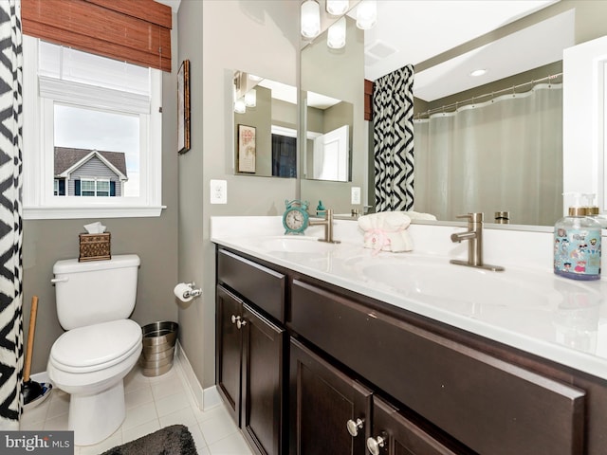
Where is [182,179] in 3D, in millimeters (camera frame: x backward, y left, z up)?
(-1918, 796, 315)

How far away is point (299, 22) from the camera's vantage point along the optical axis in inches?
70.3

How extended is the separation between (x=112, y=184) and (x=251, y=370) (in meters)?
1.53

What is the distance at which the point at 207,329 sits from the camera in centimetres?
156

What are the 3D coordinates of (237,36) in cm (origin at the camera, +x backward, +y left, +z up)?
(-156, 35, 102)

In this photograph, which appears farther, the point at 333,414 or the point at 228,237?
the point at 228,237

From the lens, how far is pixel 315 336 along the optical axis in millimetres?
789

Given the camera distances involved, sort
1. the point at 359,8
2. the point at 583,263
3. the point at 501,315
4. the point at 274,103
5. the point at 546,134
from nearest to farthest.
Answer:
the point at 501,315 < the point at 583,263 < the point at 546,134 < the point at 359,8 < the point at 274,103

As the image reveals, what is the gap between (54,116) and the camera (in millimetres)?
1720

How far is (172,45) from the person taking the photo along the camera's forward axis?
6.57ft

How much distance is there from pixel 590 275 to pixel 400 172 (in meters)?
0.72

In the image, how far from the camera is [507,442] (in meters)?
0.40

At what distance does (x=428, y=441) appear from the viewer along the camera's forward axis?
1.64 ft

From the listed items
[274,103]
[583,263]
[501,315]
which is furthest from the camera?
[274,103]

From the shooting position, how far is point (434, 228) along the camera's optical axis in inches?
42.1

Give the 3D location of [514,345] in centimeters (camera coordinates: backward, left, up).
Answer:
(-40, -29, -16)

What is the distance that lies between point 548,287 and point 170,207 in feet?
6.74

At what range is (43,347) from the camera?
1729mm

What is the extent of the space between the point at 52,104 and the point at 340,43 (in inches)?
66.7

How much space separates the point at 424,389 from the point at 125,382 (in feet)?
6.30

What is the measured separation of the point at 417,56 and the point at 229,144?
97 cm

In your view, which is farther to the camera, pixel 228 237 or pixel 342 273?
pixel 228 237

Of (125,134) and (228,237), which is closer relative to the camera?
(228,237)
